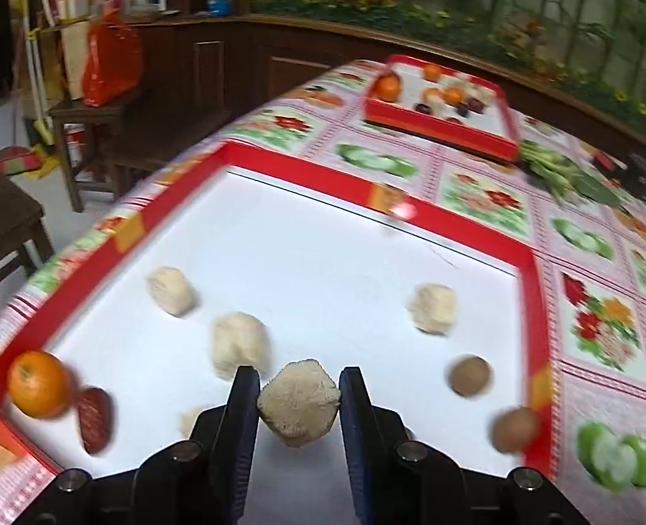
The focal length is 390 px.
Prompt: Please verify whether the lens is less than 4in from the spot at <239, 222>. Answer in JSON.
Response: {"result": false}

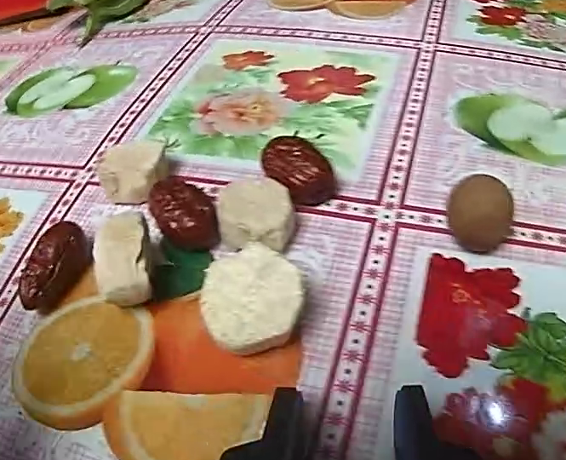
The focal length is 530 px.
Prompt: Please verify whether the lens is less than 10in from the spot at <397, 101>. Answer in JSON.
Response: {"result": true}

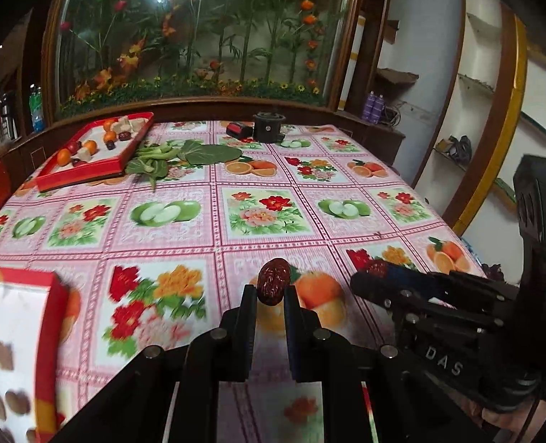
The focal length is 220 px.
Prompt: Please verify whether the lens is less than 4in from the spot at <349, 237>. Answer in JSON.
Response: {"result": false}

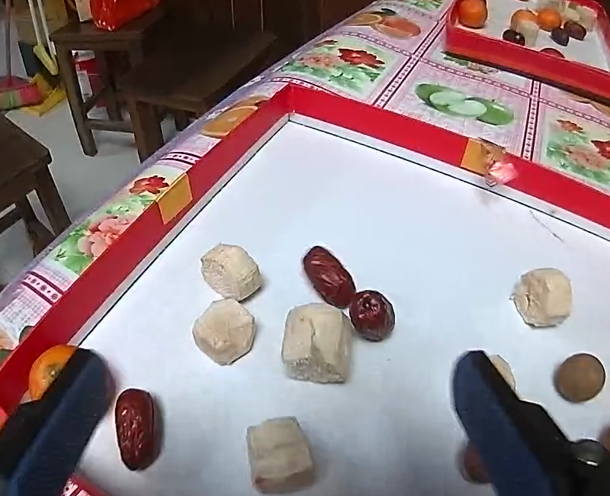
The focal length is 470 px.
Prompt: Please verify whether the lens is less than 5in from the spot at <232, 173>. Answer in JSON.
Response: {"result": false}

